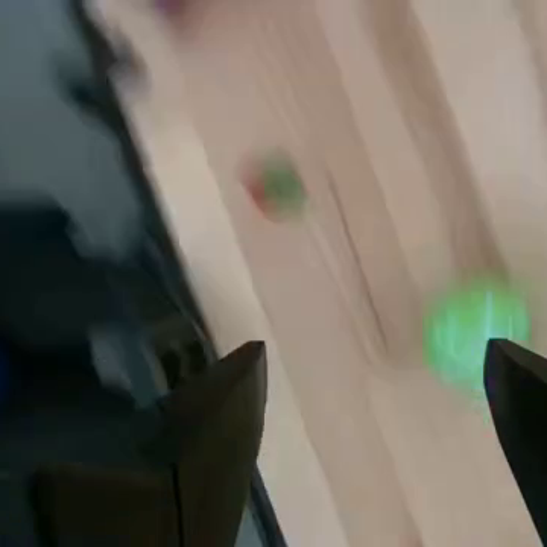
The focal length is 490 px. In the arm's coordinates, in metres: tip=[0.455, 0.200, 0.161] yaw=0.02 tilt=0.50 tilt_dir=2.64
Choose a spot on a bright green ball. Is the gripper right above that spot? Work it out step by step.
Bright green ball: at (482, 312)
Spot straight below the gripper: (469, 287)
Offset right in the image ≈ 0.007 m
Offset up in the image ≈ -0.009 m
Image right, in the arm's axes = (cos(yaw), sin(yaw)) = (cos(0.02), sin(0.02)) = (1.000, 0.020)
Image up, in the arm's axes = (-sin(yaw), cos(yaw)) = (-0.020, 1.000)
Move = offset right × image right + offset up × image up = 0.007 × (1.000, 0.020) + (-0.009) × (-0.020, 1.000) = (0.007, -0.009) m
New position = tip + move = (0.455, 0.200) + (0.007, -0.009) = (0.462, 0.191) m
Distance to move = √(0.007² + (-0.009)²) = 0.011 m
Lined up (within 0.02 m)? 0.011 < 0.02, so yes
